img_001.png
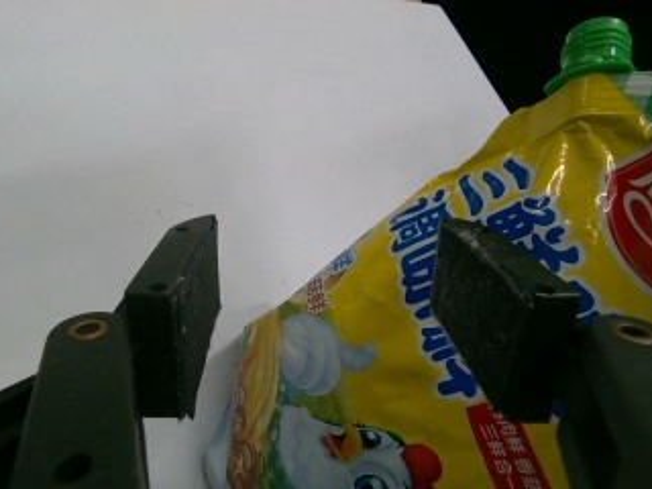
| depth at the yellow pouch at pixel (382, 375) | 132 mm |
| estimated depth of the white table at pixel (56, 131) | 193 mm |
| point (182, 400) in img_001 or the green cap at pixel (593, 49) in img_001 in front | point (182, 400) in img_001 |
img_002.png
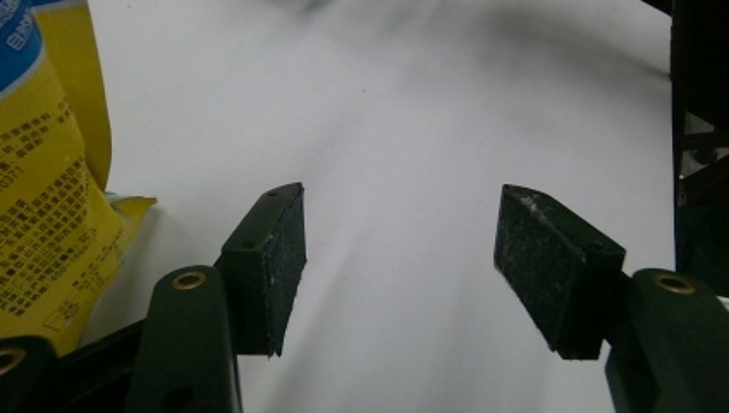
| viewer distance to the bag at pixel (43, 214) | 95 mm |
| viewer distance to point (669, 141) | 288 mm |
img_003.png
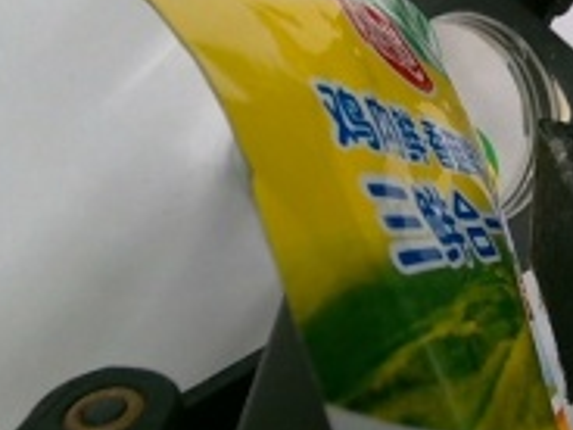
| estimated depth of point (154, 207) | 227 mm |
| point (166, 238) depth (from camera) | 229 mm |
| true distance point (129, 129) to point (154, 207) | 26 mm |
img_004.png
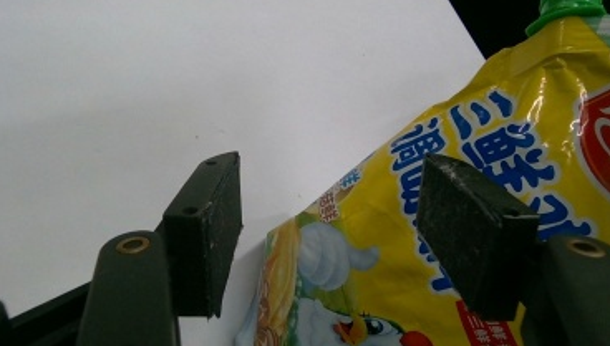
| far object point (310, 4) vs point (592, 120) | point (310, 4) |
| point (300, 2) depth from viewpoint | 334 mm |
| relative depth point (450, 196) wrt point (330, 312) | -49 mm |
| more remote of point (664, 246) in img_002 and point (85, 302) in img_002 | point (664, 246) in img_002 |
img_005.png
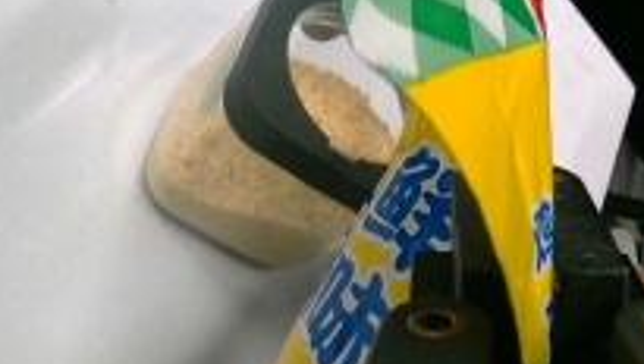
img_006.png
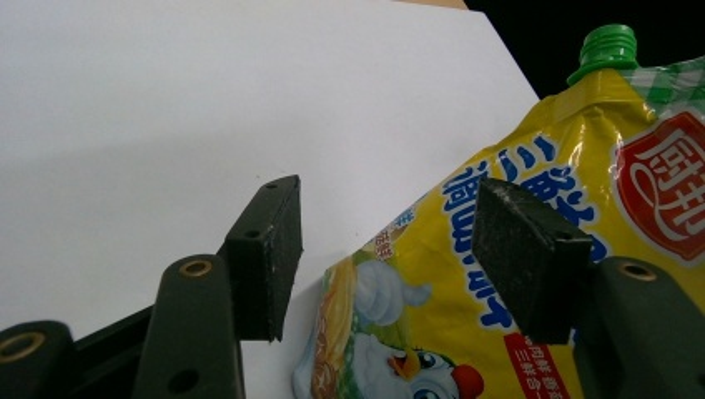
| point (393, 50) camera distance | 381 mm |
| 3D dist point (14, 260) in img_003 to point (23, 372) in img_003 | 33 mm |
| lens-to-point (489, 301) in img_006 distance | 123 mm |
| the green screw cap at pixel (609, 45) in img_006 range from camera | 126 mm |
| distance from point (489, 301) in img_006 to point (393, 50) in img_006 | 322 mm |
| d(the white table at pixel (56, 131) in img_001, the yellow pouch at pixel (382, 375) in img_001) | 179 mm |
